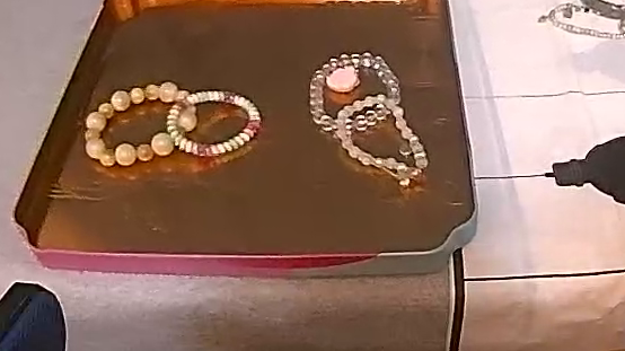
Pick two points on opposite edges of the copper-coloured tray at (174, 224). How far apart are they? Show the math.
True size ~ 25.3 cm
Edge pixels: (51, 122), (465, 122)
Apparent size = 465 - 51 = 414 px
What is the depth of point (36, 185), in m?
0.369
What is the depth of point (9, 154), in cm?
40.0
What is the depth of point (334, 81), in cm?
43.4
